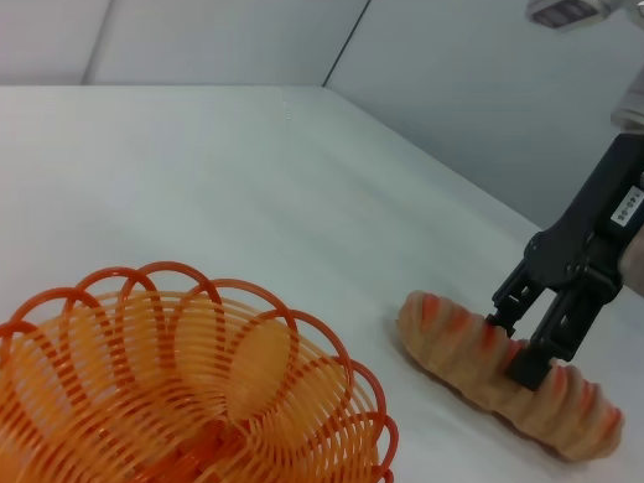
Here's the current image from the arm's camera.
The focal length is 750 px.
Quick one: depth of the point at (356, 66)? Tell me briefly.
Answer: 0.865 m.
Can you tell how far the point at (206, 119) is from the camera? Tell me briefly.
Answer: Depth: 0.608 m.
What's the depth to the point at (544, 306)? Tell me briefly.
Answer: About 0.611 m from the camera.
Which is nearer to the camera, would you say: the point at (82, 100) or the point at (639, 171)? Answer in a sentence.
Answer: The nearer one is the point at (639, 171).
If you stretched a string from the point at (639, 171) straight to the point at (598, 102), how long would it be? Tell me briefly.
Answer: Just about 0.407 m.
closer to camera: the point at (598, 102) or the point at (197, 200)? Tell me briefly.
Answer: The point at (197, 200), it seems.
